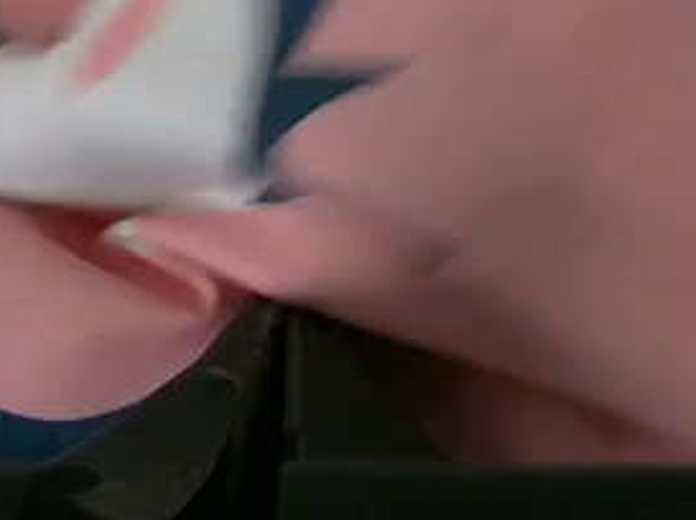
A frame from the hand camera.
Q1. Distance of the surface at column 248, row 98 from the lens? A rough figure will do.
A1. It's roughly 13 centimetres from the lens.

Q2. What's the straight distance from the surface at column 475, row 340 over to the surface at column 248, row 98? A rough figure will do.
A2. 4 centimetres or so.

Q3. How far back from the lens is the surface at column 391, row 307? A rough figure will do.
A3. That's 13 centimetres.

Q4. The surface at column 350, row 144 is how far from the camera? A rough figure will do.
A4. 12 centimetres.

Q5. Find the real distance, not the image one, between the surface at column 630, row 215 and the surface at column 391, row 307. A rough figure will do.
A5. approx 3 centimetres

